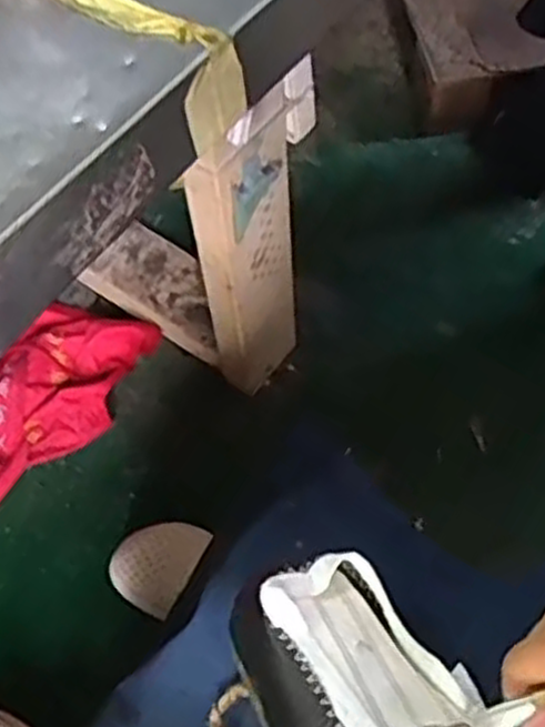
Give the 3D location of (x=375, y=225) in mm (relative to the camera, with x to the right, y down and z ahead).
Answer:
(150, -198, 1255)

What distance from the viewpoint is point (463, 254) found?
123.1 cm

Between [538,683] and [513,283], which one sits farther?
[513,283]

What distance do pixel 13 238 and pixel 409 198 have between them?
38.31 inches

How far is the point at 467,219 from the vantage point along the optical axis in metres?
1.27

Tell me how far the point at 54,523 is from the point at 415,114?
84.9 cm

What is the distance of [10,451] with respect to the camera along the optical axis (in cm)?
109.9

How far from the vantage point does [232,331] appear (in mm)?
970

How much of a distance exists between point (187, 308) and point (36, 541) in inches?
13.53

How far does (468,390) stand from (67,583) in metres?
0.56

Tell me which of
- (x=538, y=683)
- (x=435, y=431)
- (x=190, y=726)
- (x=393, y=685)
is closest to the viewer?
(x=538, y=683)

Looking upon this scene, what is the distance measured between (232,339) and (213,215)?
0.684 feet

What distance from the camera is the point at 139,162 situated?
0.44m

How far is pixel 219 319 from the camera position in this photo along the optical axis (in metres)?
0.97

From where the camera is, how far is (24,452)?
110.0 cm

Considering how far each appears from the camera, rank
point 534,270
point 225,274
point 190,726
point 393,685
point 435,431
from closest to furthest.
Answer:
point 393,685 < point 190,726 < point 225,274 < point 435,431 < point 534,270

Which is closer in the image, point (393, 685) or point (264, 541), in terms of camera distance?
point (393, 685)

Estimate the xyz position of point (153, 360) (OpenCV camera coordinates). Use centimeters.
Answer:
(-16.3, -0.3, 118.5)

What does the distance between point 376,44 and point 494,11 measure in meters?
0.23

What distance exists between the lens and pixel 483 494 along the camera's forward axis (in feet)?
3.43

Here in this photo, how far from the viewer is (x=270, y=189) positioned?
82.9 cm

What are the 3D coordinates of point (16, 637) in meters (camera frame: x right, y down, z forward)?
(-0.299, 0.321, 0.992)

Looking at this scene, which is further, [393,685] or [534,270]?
[534,270]
